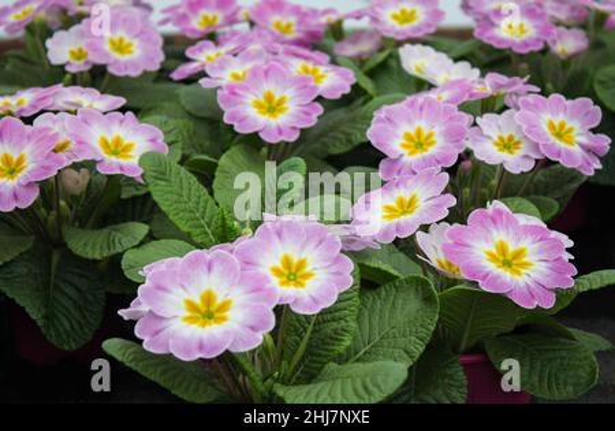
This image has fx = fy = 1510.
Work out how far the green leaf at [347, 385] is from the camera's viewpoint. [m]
0.471
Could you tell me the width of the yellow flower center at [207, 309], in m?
0.015
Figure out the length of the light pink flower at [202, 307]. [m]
0.048
